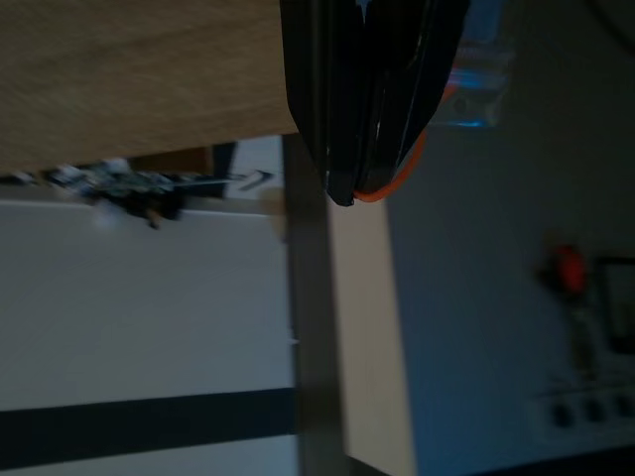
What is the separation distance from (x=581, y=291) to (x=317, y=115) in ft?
1.41

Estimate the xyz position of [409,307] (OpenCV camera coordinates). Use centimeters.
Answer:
(8.2, 5.7, 35.1)

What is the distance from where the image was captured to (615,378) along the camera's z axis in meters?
0.39

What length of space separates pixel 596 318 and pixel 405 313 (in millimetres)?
213

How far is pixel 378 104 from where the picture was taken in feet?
0.23

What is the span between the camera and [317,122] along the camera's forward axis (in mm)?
74

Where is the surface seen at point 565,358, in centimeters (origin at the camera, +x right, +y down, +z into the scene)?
(23.9, 11.1, 37.6)

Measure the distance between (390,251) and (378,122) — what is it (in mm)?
294

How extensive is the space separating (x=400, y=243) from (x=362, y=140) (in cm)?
29.6

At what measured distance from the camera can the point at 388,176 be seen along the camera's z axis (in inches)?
3.44

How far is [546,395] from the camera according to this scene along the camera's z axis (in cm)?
36.1

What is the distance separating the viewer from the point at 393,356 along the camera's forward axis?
349 mm

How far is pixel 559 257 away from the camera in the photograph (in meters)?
0.40

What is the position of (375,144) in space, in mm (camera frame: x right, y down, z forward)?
(11, -20, 78)

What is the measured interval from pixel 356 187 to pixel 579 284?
40.0 cm

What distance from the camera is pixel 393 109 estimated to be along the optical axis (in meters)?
0.07

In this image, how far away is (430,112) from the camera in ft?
0.25

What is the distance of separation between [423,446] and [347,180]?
30.5 cm
